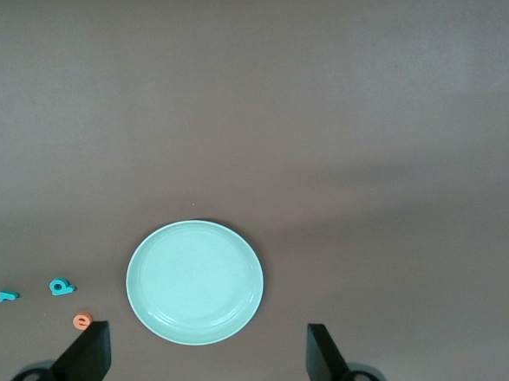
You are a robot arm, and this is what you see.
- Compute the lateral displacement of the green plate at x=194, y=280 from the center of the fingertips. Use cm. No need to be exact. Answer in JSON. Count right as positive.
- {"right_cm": -5}
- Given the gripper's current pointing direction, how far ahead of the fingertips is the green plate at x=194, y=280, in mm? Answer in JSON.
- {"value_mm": 338}
